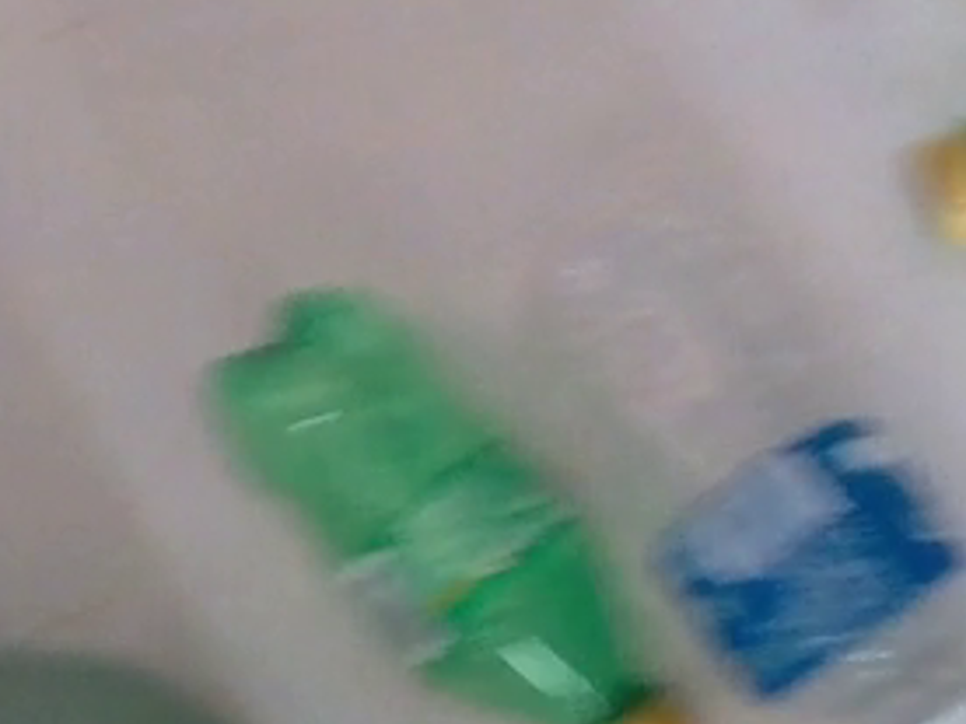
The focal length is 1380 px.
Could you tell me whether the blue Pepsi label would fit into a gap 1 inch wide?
nope

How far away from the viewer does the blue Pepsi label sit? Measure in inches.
approximately 12 inches

